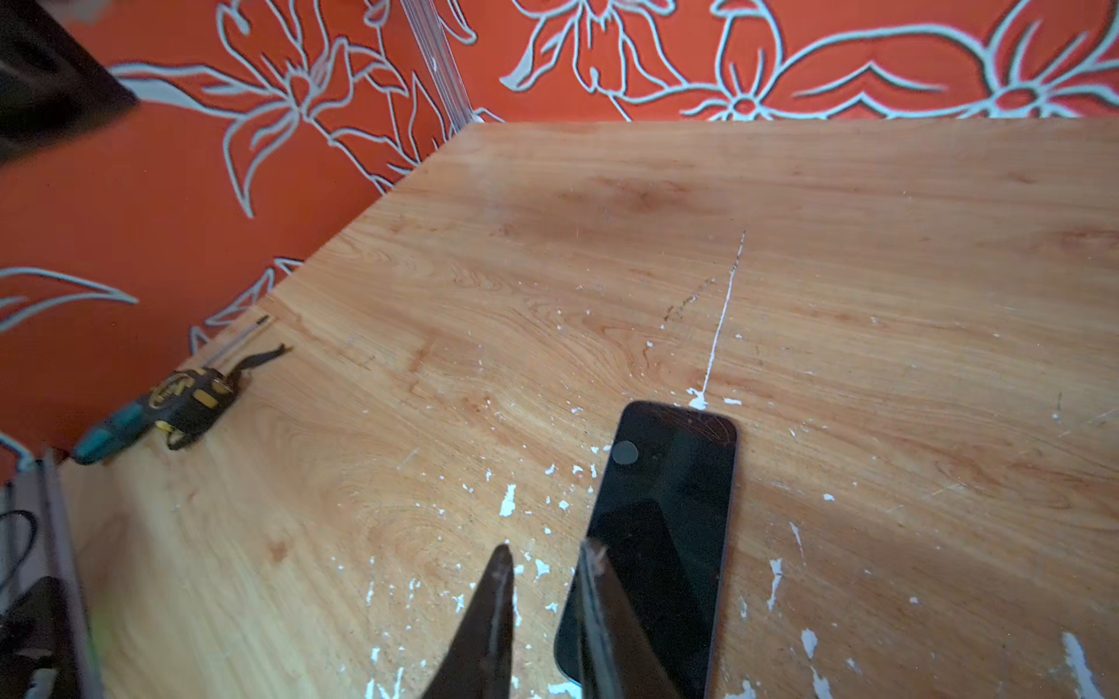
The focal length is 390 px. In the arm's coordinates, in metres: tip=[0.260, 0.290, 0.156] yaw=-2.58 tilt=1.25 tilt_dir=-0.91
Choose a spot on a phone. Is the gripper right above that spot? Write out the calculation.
Phone: at (662, 505)
Where the gripper would land: (630, 653)
Offset right in the picture ≈ 0.029 m
Offset up in the picture ≈ 0.060 m
Picture right, in the arm's axes = (cos(yaw), sin(yaw)) = (cos(-2.58), sin(-2.58)) = (-0.846, -0.533)
Picture up, in the arm's axes = (-sin(yaw), cos(yaw)) = (0.533, -0.846)
Move = offset right * picture right + offset up * picture up = 0.029 * (-0.846, -0.533) + 0.060 * (0.533, -0.846) = (0.007, -0.066) m
Goal = tip + move = (0.260, 0.290) + (0.007, -0.066) = (0.267, 0.224) m
Length of the move = sqrt(0.007^2 + (-0.066)^2) = 0.066 m
Lined up (within 0.02 m)? 0.066 >= 0.02, so no
